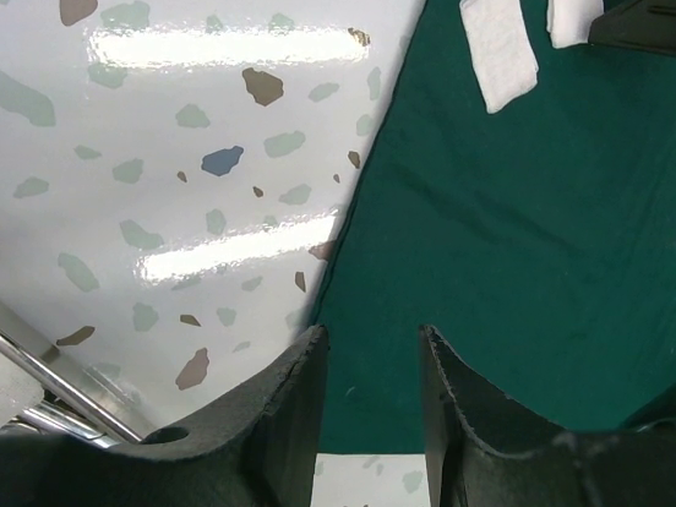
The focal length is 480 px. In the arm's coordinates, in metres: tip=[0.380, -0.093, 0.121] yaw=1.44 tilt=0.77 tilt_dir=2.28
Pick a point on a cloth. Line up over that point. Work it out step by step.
Cloth: pixel (502, 52)
Going straight down, the gripper lands at: (260, 246)
Offset right in the image ≈ 0.152 m
Offset up in the image ≈ 0.099 m
Image right, in the arm's axes = (cos(yaw), sin(yaw)) = (cos(1.44), sin(1.44)) = (0.130, 0.991)
Image up, in the arm's axes = (-sin(yaw), cos(yaw)) = (-0.991, 0.130)
Move = offset right × image right + offset up × image up = 0.152 × (0.130, 0.991) + 0.099 × (-0.991, 0.130) = (-0.078, 0.164) m
Target = tip + move = (0.380, -0.093) + (-0.078, 0.164) = (0.302, 0.071) m
Distance to move = √((-0.078)² + 0.164²) = 0.182 m
Lined up already (within 0.02 m)? 0.182 ≥ 0.02, so no
